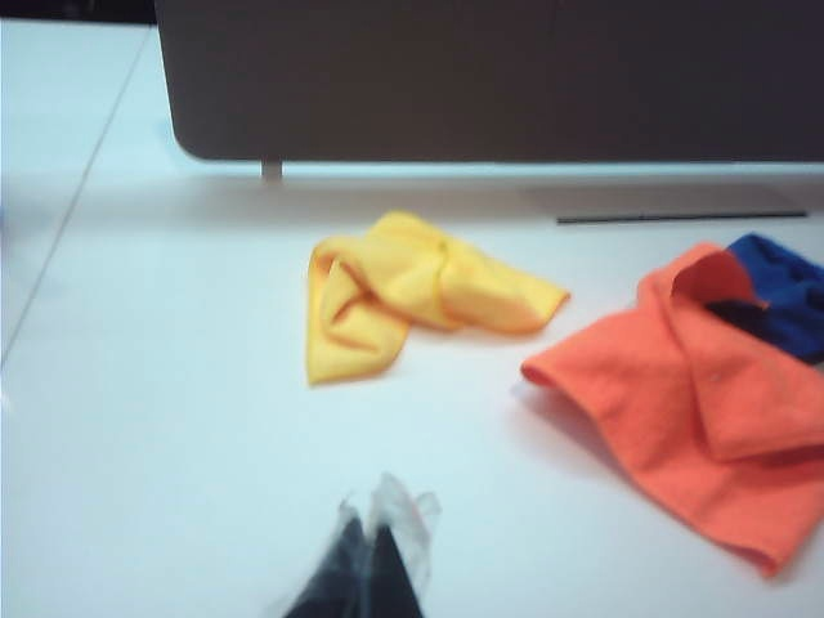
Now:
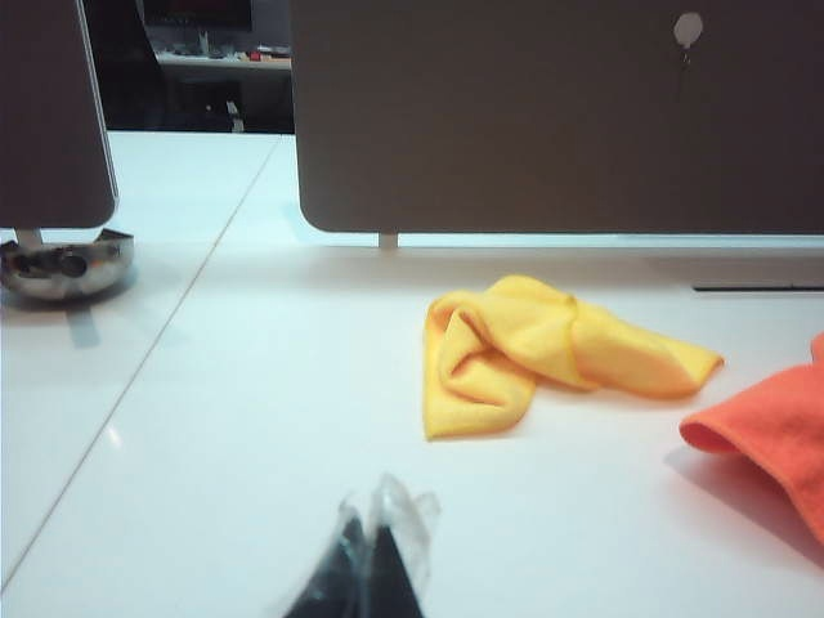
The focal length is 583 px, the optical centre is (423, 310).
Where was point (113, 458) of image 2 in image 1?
[7, 423]
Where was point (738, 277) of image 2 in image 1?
[596, 208]
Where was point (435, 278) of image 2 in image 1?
[321, 213]
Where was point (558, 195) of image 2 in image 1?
[439, 126]
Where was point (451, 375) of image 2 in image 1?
[332, 322]
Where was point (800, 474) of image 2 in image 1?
[605, 407]
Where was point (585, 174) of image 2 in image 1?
[464, 106]
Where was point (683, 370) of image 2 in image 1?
[533, 309]
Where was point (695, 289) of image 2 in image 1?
[558, 221]
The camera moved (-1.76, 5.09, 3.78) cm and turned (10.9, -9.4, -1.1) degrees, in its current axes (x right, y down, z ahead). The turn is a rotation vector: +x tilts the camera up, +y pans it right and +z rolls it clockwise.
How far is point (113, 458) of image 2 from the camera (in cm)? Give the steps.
Match in image 1: (7, 423)
Lens distortion: small
With the camera's turn undone = (7, 423) rotated by (-10.9, 9.4, 1.1) degrees = (117, 520)
Shift in y = 520 - 458 = 62 px
Pixels from centre = 520 - 310 = 210 px
Depth = (focal length × move down - pixels from centre × move ahead) / shift = (583 × 5.09 - 210 × 3.78) / 62 = (2967.47 - 793.8) / 62 = 2173.67 / 62 = 35.1 cm
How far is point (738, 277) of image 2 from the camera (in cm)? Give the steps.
Match in image 1: (596, 208)
Lens distortion: small
With the camera's turn undone = (596, 208) rotated by (-10.9, 9.4, 1.1) degrees = (704, 322)
Shift in y = 322 - 277 = 45 px
Pixels from centre = 322 - 310 = 12 px
Depth = (focal length × move down - pixels from centre × move ahead) / shift = (583 × 5.09 - 12 × 3.78) / 45 = (2967.47 - 45.36) / 45 = 2922.11 / 45 = 64.9 cm
